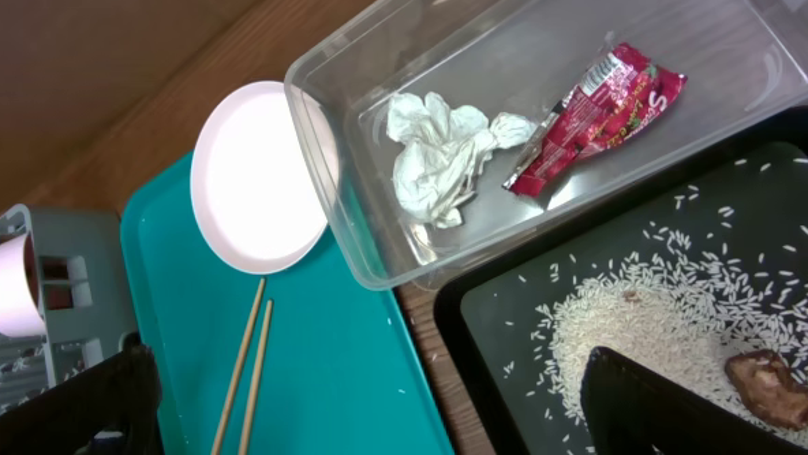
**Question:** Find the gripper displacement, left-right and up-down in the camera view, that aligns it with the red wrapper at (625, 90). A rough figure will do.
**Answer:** Before approaching the red wrapper, the arm must first move 0.18 m to the right and 0.02 m up.

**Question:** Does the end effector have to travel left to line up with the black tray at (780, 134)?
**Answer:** no

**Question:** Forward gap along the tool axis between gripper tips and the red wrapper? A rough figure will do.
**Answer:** The remaining forward travel before the fingers are even with the red wrapper is 0.25 m.

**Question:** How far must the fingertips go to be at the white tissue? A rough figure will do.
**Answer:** The gap from the gripper tips to the white tissue is around 0.29 m.

